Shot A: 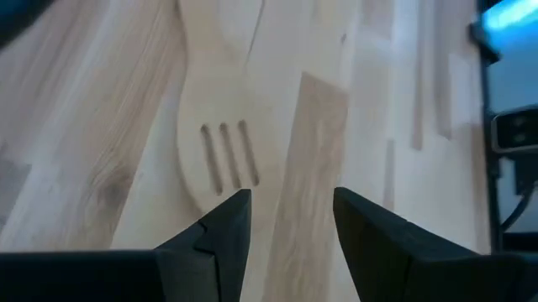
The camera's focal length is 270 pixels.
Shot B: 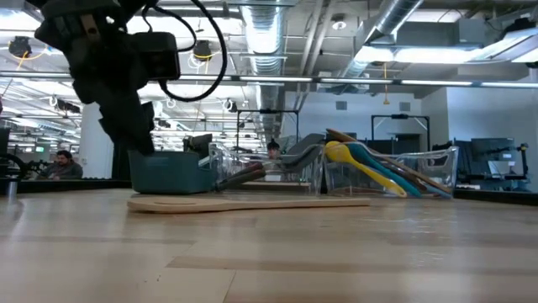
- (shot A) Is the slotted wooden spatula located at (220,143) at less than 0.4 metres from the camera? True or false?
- True
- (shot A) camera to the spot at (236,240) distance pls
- 0.076 metres
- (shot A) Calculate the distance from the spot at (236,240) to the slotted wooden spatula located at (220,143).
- 0.099 metres
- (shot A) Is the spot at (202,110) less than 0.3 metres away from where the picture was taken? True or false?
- True
